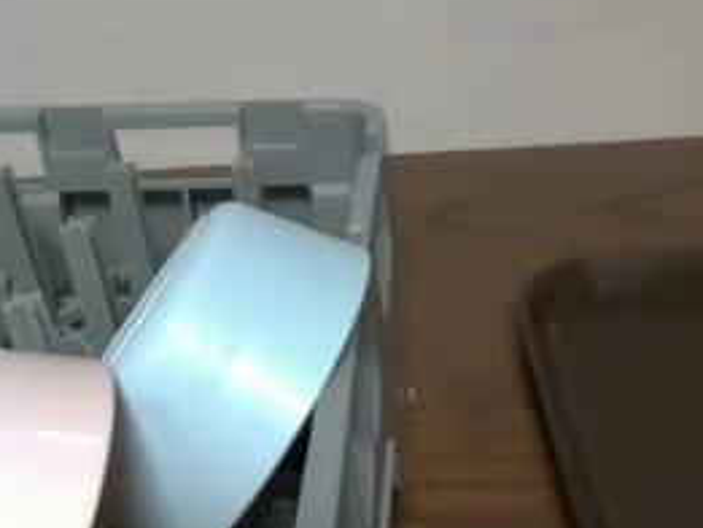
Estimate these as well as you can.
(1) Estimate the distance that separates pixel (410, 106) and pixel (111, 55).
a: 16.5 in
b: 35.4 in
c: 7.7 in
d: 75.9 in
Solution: c
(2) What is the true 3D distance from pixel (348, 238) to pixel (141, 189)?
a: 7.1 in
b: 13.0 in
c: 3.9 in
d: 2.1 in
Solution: a
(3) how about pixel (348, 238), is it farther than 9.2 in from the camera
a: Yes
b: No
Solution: a
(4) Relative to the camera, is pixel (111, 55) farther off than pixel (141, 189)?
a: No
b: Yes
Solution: b
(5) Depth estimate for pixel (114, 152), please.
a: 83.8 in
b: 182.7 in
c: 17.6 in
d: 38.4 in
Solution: c
